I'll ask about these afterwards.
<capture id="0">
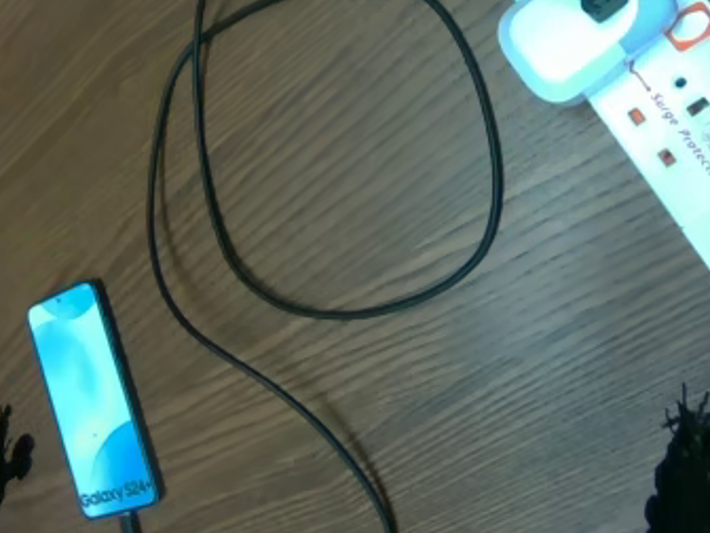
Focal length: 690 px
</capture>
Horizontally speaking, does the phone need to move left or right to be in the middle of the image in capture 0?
right
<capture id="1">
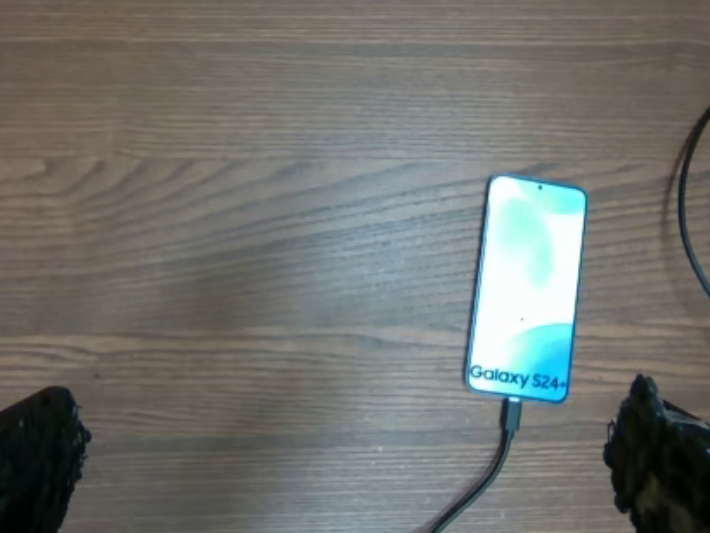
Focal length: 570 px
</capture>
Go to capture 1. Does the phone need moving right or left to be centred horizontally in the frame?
left
